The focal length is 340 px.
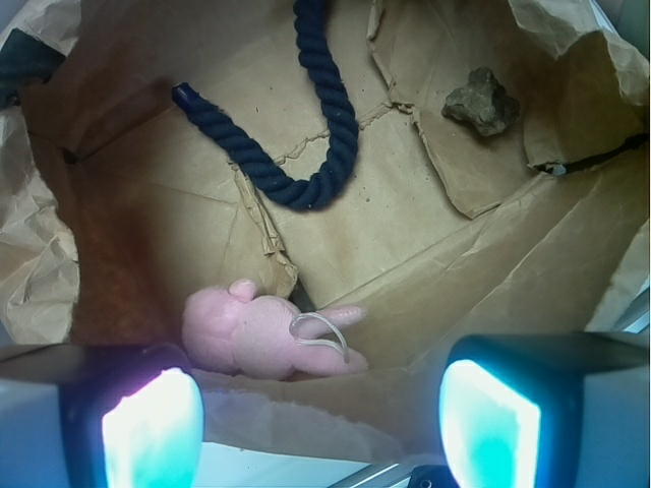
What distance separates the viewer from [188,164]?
20.2cm

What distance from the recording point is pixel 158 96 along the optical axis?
0.661 ft

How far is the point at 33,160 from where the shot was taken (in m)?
0.11

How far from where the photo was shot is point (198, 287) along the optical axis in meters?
0.20

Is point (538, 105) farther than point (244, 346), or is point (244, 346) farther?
point (538, 105)

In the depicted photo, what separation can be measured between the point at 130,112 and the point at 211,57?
0.06 m

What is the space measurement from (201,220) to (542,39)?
18.6cm

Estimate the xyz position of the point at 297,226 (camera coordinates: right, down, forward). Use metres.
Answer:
(-0.007, -0.014, 0.203)

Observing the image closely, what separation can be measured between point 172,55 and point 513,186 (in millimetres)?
220

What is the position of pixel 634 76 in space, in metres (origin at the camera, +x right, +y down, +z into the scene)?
(0.103, -0.054, 0.091)

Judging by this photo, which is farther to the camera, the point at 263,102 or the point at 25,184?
the point at 263,102

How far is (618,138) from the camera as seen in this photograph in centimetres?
12.0

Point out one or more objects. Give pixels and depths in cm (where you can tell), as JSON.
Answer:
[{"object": "pink toy", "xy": [254, 330], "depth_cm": 14.6}, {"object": "blue rope", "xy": [342, 145]}]

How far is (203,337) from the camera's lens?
154 millimetres

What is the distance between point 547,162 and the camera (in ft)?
0.57

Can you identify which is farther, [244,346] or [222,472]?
[222,472]

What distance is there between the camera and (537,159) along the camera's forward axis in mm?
181

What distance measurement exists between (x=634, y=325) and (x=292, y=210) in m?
0.23
